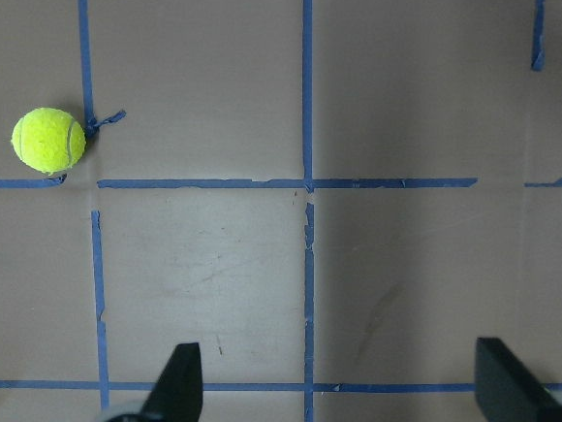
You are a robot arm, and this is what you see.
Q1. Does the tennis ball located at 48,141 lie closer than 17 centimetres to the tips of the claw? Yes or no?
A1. No

